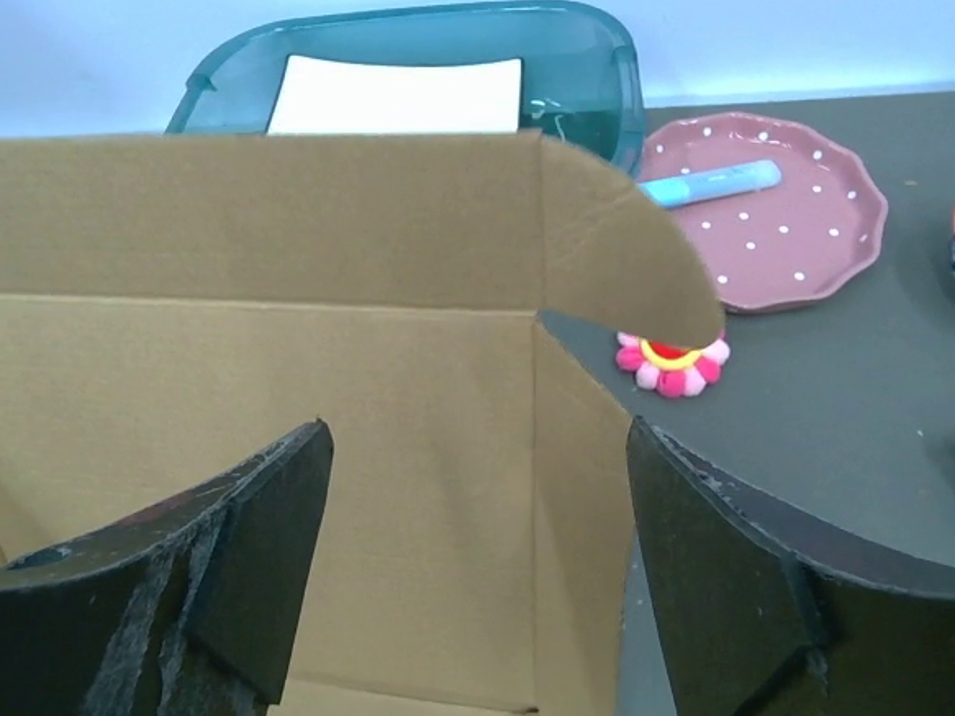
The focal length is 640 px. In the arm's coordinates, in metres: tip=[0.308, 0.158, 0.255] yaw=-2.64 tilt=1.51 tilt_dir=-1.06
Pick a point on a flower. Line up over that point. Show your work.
Flower: at (667, 371)
Going straight down, the gripper lands at: (524, 585)
Error right in the picture ≈ 0.087 m
Error up in the picture ≈ 0.158 m
Picture right, in the arm's axes = (cos(yaw), sin(yaw)) = (cos(-2.64), sin(-2.64)) = (-0.877, -0.481)
Picture up, in the arm's axes = (-sin(yaw), cos(yaw)) = (0.481, -0.877)
Move = error right · picture right + error up · picture up = 0.087 · (-0.877, -0.481) + 0.158 · (0.481, -0.877) = (0.000, -0.180) m
Target = tip + move = (0.308, 0.158) + (0.000, -0.180) = (0.308, -0.022) m
Distance to move = √(0.000² + (-0.180)²) = 0.180 m
Already lined up (within 0.02 m)? 0.180 ≥ 0.02, so no
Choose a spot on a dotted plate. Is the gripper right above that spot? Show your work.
Dotted plate: at (780, 248)
Going straight down, the gripper lands at: (524, 585)
Error right in the picture ≈ 0.182 m
Error up in the picture ≈ 0.256 m
Picture right, in the arm's axes = (cos(yaw), sin(yaw)) = (cos(-2.64), sin(-2.64)) = (-0.877, -0.481)
Picture up, in the arm's axes = (-sin(yaw), cos(yaw)) = (0.481, -0.877)
Move = error right · picture right + error up · picture up = 0.182 · (-0.877, -0.481) + 0.256 · (0.481, -0.877) = (-0.036, -0.312) m
Target = tip + move = (0.308, 0.158) + (-0.036, -0.312) = (0.272, -0.154) m
Distance to move = √((-0.036)² + (-0.312)²) = 0.314 m
Lined up (within 0.02 m)? 0.314 ≥ 0.02, so no
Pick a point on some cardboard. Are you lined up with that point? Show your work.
Cardboard: at (161, 280)
Going straight down, the gripper lands at: (524, 585)
Error right in the picture ≈ -0.106 m
Error up in the picture ≈ 0.067 m
Picture right, in the arm's axes = (cos(yaw), sin(yaw)) = (cos(-2.64), sin(-2.64)) = (-0.877, -0.481)
Picture up, in the arm's axes = (-sin(yaw), cos(yaw)) = (0.481, -0.877)
Move = error right · picture right + error up · picture up = -0.106 · (-0.877, -0.481) + 0.067 · (0.481, -0.877) = (0.125, -0.008) m
Target = tip + move = (0.308, 0.158) + (0.125, -0.008) = (0.433, 0.150) m
Distance to move = √(0.125² + (-0.008)²) = 0.125 m
Lined up (within 0.02 m)? 0.125 ≥ 0.02, so no
